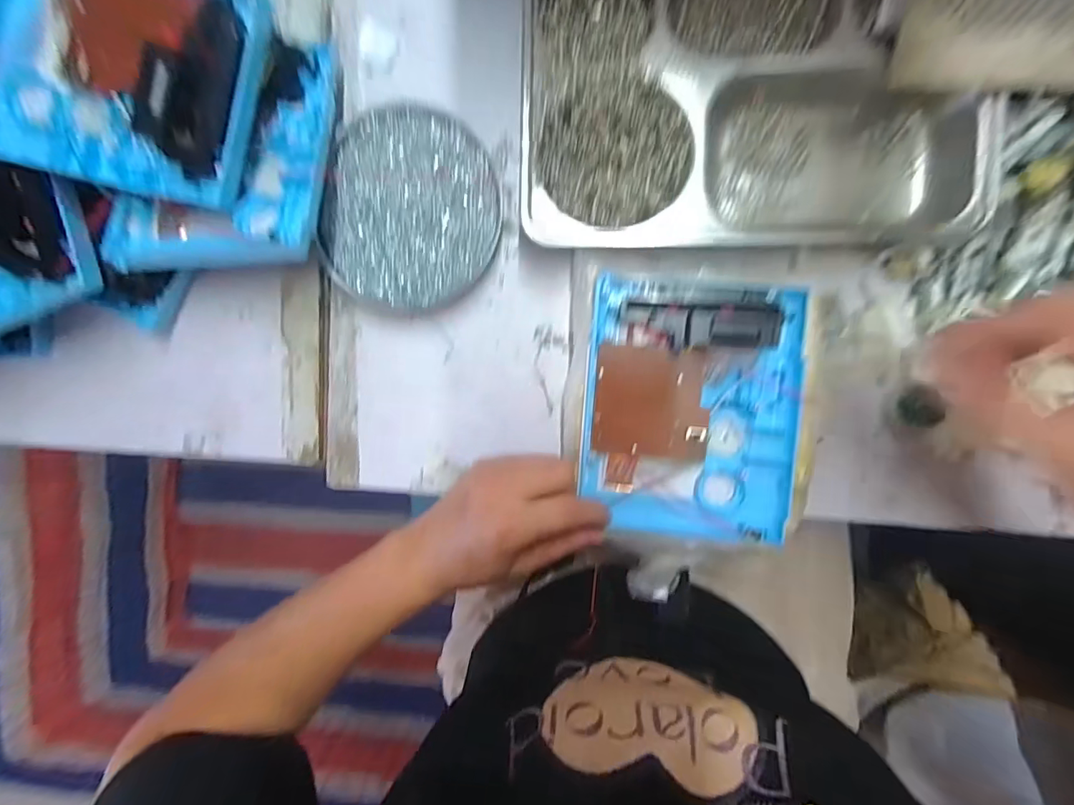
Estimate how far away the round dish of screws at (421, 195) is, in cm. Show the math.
Opposite edges: (409, 102), (409, 314)
Real size ≈ 15.2 cm
Size in pixels = 314 − 102 = 212 px
Focal length ≈ 500 px
Distance = focal length × real size ÷ size in pixels = 500 × 15.2 ÷ 212 = 35.8 cm
